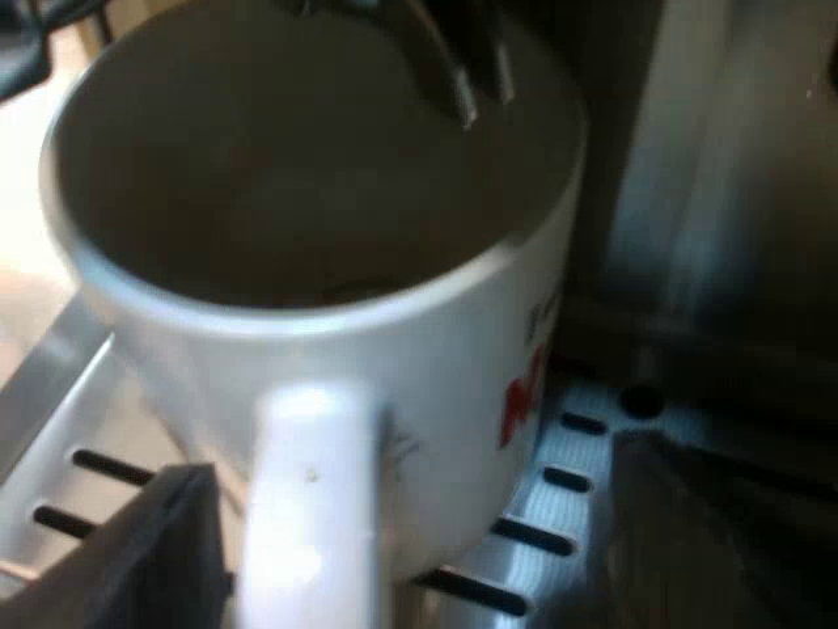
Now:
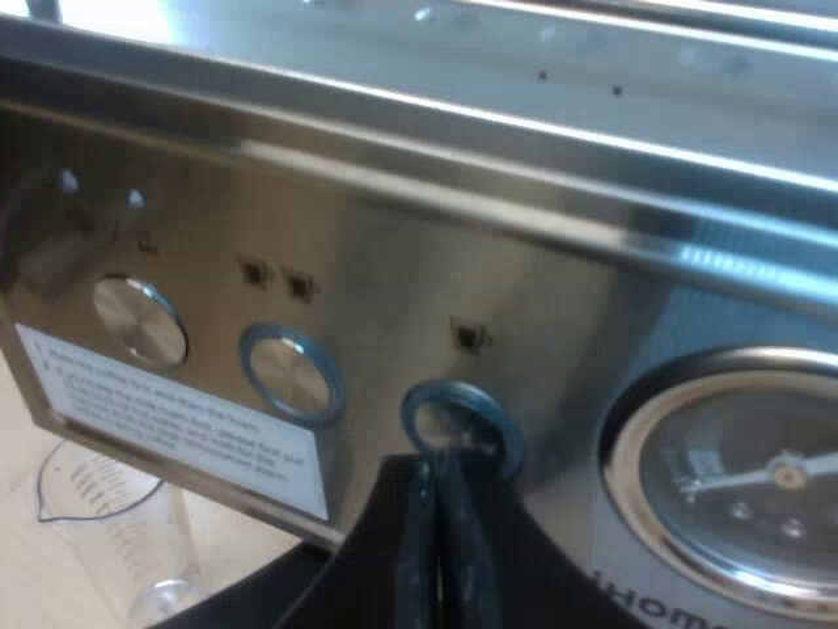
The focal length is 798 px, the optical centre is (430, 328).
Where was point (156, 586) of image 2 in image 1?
out of view
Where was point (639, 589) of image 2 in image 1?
out of view
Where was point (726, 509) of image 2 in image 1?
out of view
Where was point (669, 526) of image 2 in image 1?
out of view
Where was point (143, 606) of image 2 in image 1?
out of view
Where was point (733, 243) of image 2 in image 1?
out of view
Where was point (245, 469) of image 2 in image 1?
out of view
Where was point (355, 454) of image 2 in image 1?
out of view
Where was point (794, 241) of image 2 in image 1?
out of view
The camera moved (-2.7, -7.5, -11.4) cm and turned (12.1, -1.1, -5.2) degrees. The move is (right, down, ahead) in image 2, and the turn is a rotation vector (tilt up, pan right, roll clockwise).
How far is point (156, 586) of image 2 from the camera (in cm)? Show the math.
In image 1: out of view, so can't triangulate
Depth by eye ≈ 38.3 cm
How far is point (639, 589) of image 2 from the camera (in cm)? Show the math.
In image 1: out of view, so can't triangulate
Depth by eye ≈ 12.6 cm
